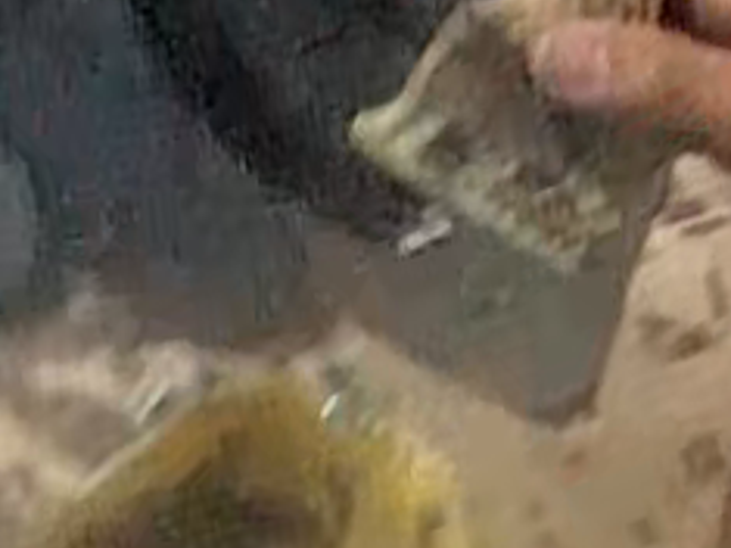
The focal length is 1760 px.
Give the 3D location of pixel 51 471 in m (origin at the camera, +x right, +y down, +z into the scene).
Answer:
(-0.120, 0.075, 0.672)

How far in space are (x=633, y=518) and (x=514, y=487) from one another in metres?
0.04

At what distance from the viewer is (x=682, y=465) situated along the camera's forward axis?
690 mm

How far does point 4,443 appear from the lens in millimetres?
673

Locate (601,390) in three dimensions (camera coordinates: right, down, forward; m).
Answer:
(0.093, 0.045, 0.706)

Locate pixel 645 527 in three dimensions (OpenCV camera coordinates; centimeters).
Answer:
(10.4, 9.4, 67.4)

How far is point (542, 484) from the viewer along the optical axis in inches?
26.93

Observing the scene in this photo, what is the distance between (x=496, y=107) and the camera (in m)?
0.46

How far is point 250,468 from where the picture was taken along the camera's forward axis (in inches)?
22.19

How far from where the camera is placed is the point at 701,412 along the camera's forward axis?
2.300ft

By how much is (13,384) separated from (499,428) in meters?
0.19

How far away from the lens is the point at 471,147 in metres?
0.46

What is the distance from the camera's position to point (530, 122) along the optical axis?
458 millimetres

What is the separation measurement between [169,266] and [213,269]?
1.9 cm

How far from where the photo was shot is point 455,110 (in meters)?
0.46
